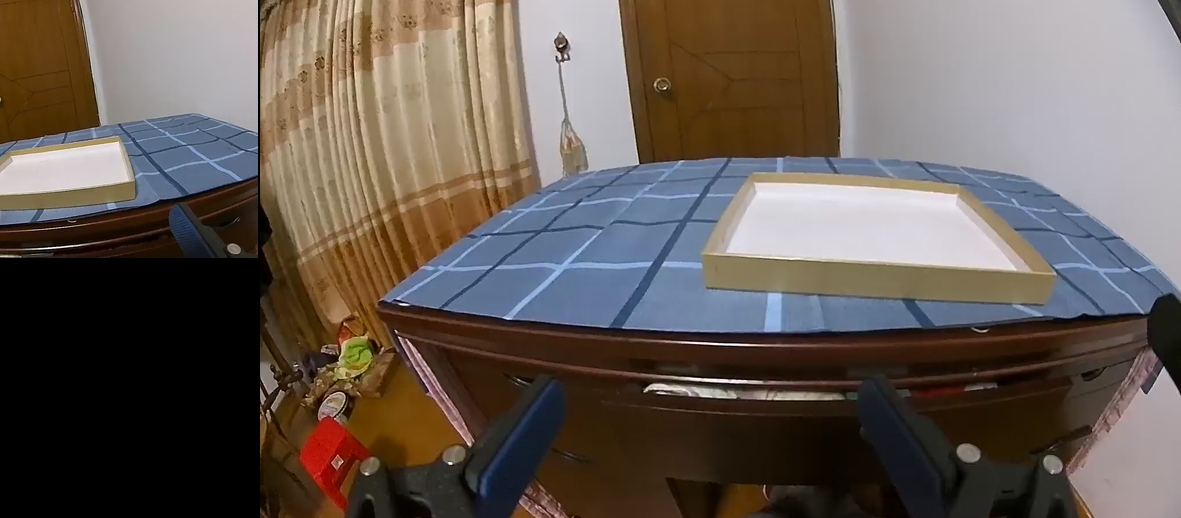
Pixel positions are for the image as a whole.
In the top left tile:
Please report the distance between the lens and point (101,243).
The depth is 23 centimeters.
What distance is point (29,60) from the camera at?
Looks like 147 centimeters.
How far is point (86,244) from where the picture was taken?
The camera is 23 centimeters from point (86,244).
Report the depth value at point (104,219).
24 centimeters, roughly.
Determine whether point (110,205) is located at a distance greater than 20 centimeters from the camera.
Yes
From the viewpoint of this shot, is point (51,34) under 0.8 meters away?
No
